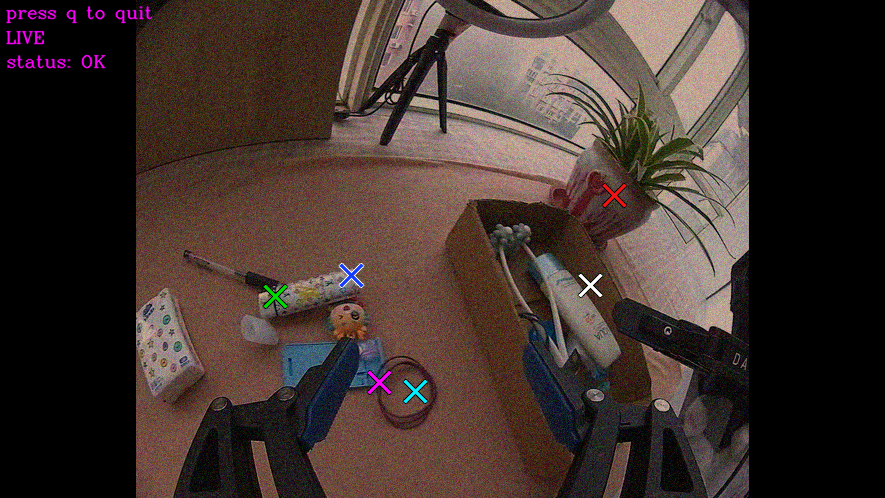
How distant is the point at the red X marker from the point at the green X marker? around 41.2 centimeters
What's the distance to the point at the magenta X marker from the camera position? around 16.5 centimeters
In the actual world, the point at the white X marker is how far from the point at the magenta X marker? around 26.1 centimeters
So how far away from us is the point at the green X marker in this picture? around 15.6 centimeters
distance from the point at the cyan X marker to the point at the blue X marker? around 10.0 centimeters
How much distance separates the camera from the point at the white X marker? around 27.8 centimeters
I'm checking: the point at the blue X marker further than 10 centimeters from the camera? yes
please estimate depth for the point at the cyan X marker around 17.2 centimeters
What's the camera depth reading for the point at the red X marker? around 30.2 centimeters
